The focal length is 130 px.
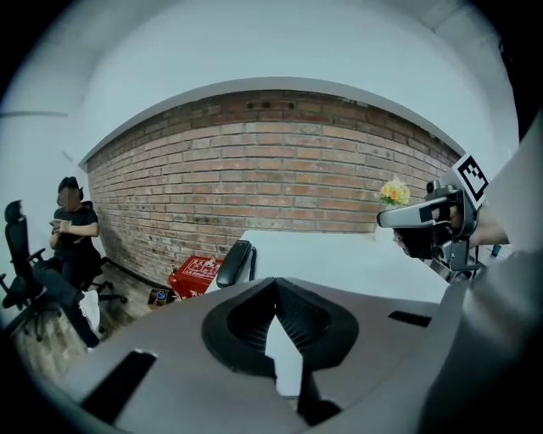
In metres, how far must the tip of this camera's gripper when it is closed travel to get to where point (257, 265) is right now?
0.310

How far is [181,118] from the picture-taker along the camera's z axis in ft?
1.676

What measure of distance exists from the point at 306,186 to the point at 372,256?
419 millimetres

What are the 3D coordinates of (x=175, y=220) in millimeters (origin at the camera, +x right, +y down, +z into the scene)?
(-602, 26, 688)

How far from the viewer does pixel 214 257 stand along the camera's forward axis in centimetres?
73.8

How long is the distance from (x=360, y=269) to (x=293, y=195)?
419 millimetres

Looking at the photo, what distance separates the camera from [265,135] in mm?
532

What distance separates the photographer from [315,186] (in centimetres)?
58.4

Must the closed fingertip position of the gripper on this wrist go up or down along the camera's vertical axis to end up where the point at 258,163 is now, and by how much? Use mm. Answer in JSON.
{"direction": "up", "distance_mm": 305}

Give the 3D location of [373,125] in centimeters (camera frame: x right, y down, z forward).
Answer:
(52.1, -47.1, 46.6)

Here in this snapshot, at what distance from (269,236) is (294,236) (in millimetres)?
124

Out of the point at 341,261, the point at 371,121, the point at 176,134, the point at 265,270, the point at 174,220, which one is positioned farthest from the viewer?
the point at 174,220

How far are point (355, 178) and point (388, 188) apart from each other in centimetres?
16.9

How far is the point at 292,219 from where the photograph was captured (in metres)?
0.637

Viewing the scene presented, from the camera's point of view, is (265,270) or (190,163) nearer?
(265,270)

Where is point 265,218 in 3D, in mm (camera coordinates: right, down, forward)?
(-34, 8, 643)

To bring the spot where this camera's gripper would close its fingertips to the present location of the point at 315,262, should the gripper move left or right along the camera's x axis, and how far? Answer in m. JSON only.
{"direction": "right", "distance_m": 0.144}

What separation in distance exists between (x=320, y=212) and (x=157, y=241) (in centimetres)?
111.3

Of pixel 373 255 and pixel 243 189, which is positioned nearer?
pixel 373 255

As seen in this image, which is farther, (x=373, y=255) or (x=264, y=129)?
(x=264, y=129)

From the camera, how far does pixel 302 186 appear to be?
58.9 cm

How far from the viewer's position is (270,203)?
62.0 centimetres

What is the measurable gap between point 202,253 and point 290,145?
793 mm

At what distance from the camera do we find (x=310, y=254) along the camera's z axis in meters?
0.465

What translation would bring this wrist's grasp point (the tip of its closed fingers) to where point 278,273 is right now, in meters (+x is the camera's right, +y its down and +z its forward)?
(0.013, 0.119, 0.259)

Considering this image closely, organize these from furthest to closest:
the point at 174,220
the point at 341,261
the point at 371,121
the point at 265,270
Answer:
the point at 174,220, the point at 371,121, the point at 341,261, the point at 265,270

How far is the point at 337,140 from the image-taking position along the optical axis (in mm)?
514
